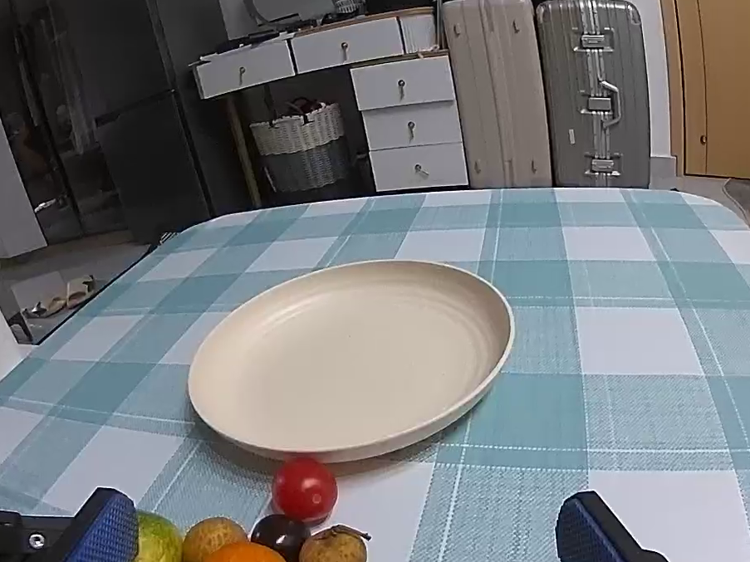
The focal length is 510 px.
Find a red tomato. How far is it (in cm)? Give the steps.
Location: (302, 487)
Edges: (274, 477), (335, 500)
Apparent size = √((335 - 274)² + (500 - 477)²) = 65 px
Physical size ≈ 3.0 cm
Distance from the camera = focal length × physical size / apparent size = 510 × 3.0 / 65 = 23.5 cm
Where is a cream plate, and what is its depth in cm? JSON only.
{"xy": [357, 360], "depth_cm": 33.4}
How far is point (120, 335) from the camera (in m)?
0.459
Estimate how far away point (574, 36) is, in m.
1.343
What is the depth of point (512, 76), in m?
1.534
